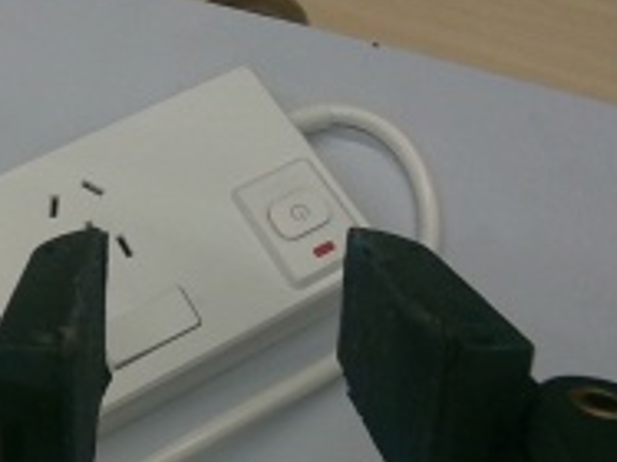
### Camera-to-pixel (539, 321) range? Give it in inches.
9.8 in

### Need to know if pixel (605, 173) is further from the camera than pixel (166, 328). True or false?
true

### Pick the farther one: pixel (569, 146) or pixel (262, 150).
pixel (569, 146)

